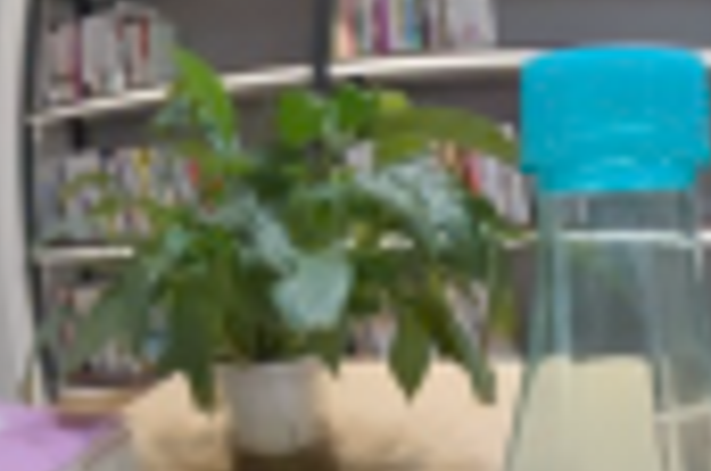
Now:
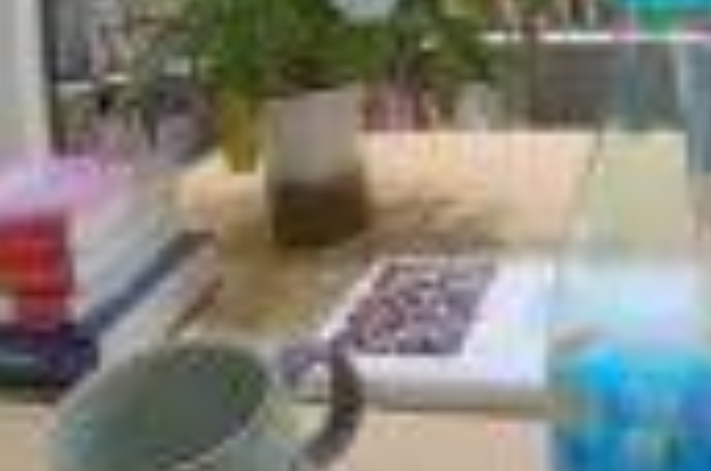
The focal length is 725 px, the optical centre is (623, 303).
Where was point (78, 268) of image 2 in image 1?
out of view
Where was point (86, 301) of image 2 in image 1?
out of view
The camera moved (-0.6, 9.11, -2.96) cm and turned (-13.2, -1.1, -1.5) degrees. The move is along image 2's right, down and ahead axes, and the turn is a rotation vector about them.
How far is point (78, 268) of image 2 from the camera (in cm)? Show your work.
In image 1: out of view, so can't triangulate
Depth by eye ~ 34.4 cm
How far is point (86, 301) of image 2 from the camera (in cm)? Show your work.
In image 1: out of view, so can't triangulate
Depth by eye ~ 35.5 cm
